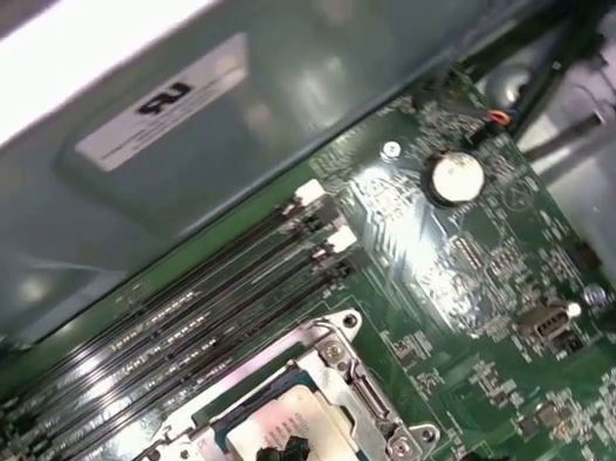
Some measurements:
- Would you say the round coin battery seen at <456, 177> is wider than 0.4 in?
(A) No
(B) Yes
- (B)
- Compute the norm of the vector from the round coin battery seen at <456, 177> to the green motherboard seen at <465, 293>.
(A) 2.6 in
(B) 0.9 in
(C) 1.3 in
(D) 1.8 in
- (D)
